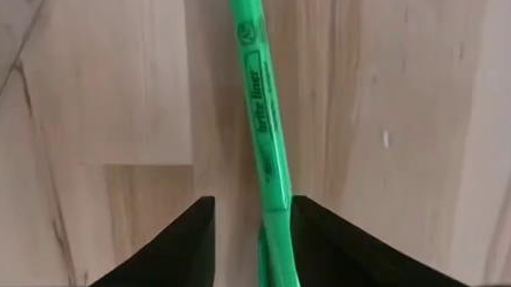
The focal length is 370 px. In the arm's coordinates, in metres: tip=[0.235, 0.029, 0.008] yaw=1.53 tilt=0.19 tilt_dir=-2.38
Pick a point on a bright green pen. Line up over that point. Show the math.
Bright green pen: pixel (258, 113)
Going straight down, the gripper lands at: (258, 196)
Offset right in the picture ≈ -0.001 m
Offset up in the picture ≈ 0.027 m
Picture right, in the arm's axes = (cos(yaw), sin(yaw)) = (cos(1.53), sin(1.53)) = (0.041, 0.999)
Picture up, in the arm's axes = (-sin(yaw), cos(yaw)) = (-0.999, 0.041)
Move = offset right × picture right + offset up × picture up = -0.001 × (0.041, 0.999) + 0.027 × (-0.999, 0.041) = (-0.027, 0.000) m
New position = tip + move = (0.235, 0.029) + (-0.027, 0.000) = (0.208, 0.029) m
Length of the move = √((-0.027)² + 0.000²) = 0.027 m
Lined up before moving (within 0.02 m)? 0.027 ≥ 0.02, so no
